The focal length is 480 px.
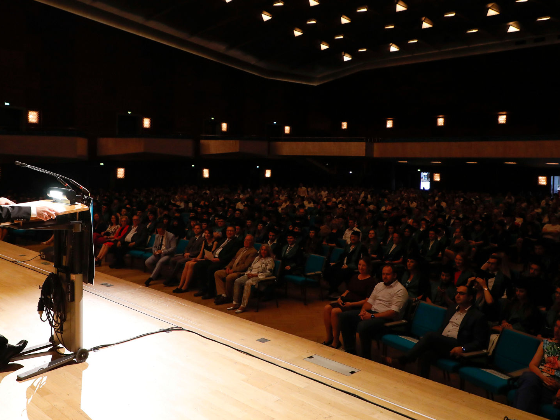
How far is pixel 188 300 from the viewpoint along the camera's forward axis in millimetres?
6578

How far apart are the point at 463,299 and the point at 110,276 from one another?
3520mm

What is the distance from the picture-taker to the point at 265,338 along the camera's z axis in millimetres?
3414

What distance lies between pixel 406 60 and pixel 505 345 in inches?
889

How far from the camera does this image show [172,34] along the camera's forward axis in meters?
19.6

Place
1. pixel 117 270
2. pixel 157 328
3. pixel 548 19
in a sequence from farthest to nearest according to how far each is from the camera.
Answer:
pixel 548 19 → pixel 117 270 → pixel 157 328

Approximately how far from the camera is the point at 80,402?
90.2 inches

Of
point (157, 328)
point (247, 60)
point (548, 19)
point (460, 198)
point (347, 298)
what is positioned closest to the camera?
point (157, 328)

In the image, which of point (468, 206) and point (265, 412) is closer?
point (265, 412)

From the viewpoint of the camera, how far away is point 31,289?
164 inches

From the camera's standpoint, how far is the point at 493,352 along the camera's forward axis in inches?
154

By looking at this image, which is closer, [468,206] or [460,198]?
[468,206]

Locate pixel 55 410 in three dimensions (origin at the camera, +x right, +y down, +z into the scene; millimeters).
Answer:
(-1069, 957, 2201)

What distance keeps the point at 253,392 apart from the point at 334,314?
2429mm

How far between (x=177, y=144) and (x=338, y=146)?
7162 millimetres

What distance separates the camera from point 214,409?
2326mm

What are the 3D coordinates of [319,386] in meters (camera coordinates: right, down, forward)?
(0.22, 0.97, 2.66)

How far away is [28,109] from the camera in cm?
1592

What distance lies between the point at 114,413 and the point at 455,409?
1.73m

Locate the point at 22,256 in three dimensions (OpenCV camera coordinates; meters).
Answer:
(-3.15, 0.57, 5.63)

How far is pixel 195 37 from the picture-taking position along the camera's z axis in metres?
20.3

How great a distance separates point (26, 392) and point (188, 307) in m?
1.85

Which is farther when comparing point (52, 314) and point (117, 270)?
point (117, 270)
